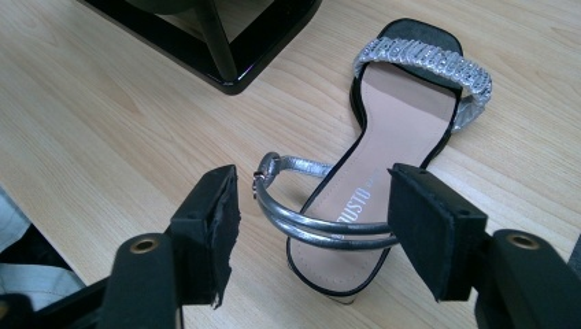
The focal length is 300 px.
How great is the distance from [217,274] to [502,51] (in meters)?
0.305

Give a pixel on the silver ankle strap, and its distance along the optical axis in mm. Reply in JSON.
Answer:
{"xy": [322, 222], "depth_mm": 127}

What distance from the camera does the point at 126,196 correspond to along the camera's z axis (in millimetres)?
238

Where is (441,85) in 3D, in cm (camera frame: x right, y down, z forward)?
(12.1, -6.3, 23.7)

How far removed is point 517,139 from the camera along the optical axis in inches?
8.91

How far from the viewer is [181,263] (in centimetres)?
6.9

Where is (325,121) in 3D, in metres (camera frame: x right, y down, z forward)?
(0.030, -0.036, 0.249)

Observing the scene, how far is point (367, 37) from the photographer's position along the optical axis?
0.281 meters

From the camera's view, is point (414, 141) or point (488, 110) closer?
point (414, 141)

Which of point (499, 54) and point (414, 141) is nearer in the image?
point (414, 141)

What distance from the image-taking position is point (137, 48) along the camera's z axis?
30.4 cm

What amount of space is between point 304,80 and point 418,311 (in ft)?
0.654

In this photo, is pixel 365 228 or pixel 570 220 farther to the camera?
pixel 570 220

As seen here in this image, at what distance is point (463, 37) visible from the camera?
0.270 m

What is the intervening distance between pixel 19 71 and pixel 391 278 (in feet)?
1.319

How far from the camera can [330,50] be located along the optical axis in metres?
0.279

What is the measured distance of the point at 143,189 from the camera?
0.239m

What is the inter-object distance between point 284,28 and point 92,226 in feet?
0.777

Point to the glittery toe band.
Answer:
(424, 62)
